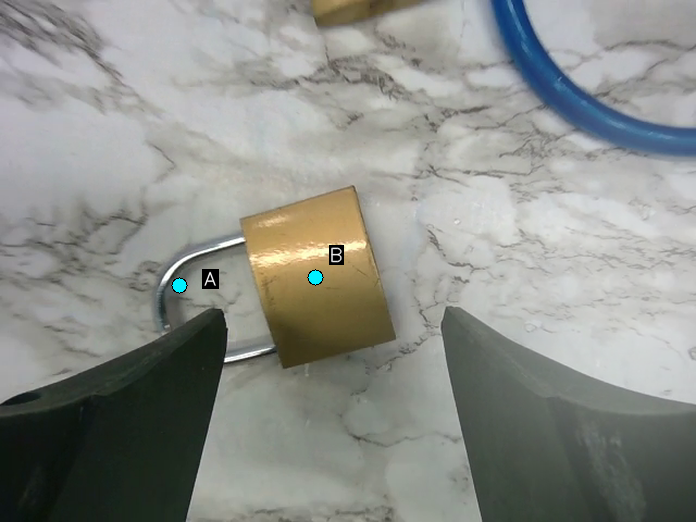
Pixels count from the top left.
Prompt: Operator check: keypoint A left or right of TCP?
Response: Left.

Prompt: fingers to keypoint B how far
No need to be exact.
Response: 0.03 m.

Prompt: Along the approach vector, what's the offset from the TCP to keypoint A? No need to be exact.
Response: 0.04 m.

